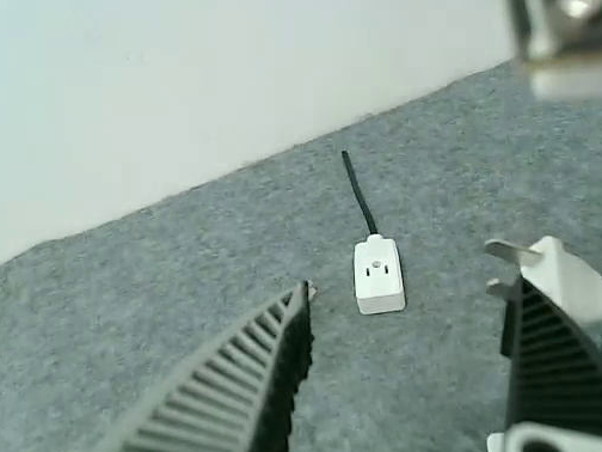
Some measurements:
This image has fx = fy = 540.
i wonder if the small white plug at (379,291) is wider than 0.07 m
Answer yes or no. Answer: no
